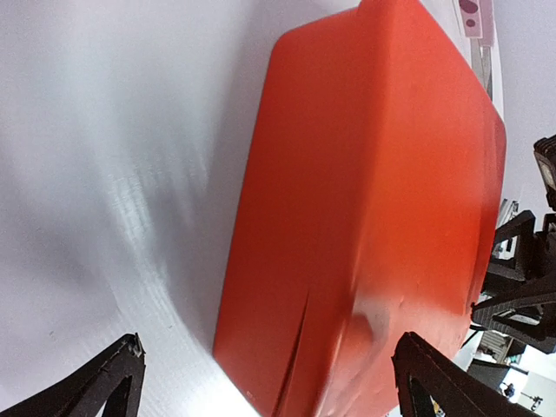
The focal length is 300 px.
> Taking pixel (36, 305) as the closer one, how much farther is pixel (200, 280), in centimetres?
4.0 cm
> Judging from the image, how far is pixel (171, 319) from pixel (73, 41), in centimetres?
11.8 cm
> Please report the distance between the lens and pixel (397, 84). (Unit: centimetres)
8.1 cm
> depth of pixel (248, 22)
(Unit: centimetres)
11.1 cm
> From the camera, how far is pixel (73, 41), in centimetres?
7.5 cm
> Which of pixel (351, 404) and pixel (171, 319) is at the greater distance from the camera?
pixel (171, 319)
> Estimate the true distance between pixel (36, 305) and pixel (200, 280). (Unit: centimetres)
7.1 cm
